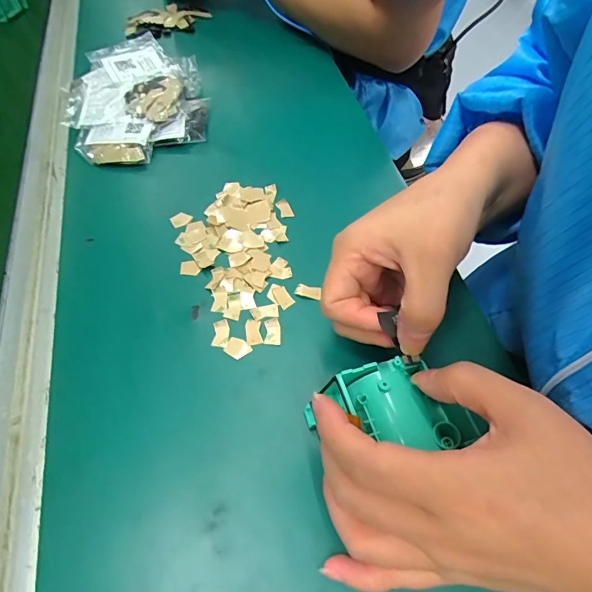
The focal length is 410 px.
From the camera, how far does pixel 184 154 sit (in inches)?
15.77

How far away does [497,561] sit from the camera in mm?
168

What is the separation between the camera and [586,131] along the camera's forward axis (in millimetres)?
192

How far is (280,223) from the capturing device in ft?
1.151

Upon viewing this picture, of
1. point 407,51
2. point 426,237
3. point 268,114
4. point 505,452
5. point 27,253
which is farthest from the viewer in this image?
point 268,114

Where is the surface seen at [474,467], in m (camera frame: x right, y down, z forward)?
(0.074, 0.070, 0.169)

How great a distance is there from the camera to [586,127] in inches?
7.57

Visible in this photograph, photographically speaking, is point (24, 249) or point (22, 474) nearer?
point (22, 474)

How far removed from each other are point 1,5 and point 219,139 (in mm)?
364

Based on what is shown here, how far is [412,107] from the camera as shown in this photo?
65.2cm

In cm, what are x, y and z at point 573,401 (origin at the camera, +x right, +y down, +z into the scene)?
(12.7, 4.8, 18.8)

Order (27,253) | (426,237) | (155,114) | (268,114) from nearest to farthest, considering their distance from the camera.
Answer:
(426,237), (27,253), (155,114), (268,114)

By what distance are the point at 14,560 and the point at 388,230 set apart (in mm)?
264

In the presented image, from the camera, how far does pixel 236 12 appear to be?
559 mm

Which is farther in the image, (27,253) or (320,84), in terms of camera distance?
(320,84)

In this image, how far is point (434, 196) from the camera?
23.2 centimetres

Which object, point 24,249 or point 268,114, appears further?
point 268,114

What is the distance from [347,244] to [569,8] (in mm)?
168

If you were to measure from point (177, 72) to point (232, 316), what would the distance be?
30.8 cm

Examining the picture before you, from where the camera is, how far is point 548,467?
16.8cm

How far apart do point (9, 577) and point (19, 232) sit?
0.830 feet

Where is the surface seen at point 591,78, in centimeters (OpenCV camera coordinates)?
(13.5, -9.9, 18.8)

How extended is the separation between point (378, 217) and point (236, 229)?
0.140 m
